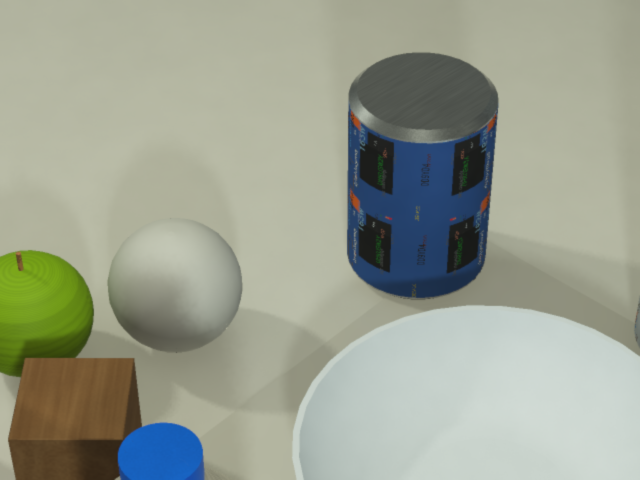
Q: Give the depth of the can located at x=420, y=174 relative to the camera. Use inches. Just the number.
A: 29.9
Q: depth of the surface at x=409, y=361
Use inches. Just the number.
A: 29.5
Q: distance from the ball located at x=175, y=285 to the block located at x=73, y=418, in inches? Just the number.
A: 3.6
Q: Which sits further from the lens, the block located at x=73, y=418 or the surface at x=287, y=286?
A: surface at x=287, y=286
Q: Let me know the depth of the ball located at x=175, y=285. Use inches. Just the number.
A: 29.4
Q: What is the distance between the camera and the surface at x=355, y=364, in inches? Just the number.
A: 28.9
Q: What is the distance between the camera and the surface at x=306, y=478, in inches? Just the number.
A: 26.7
